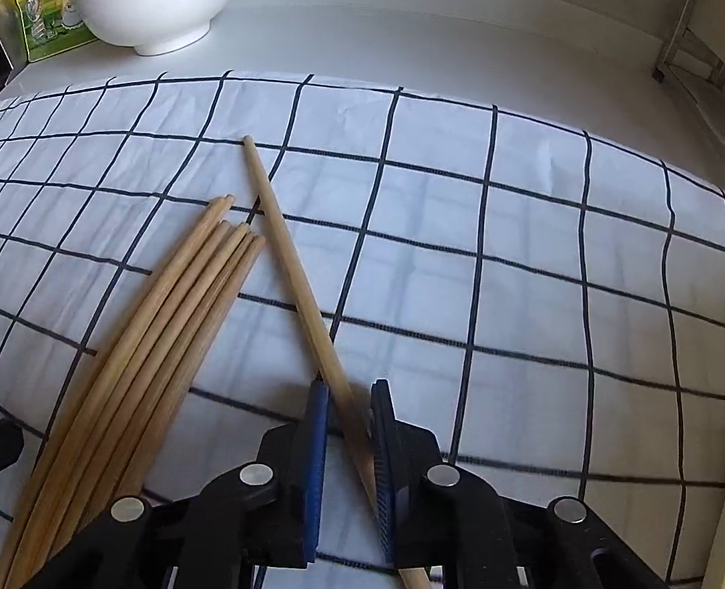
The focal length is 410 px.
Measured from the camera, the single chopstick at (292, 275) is 5.8in away.
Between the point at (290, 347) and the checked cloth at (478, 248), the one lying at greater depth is the checked cloth at (478, 248).
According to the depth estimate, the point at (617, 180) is 6.3in from the camera.
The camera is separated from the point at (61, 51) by 11.4in.
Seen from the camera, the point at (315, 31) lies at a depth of 10.5in.
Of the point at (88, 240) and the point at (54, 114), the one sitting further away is the point at (54, 114).
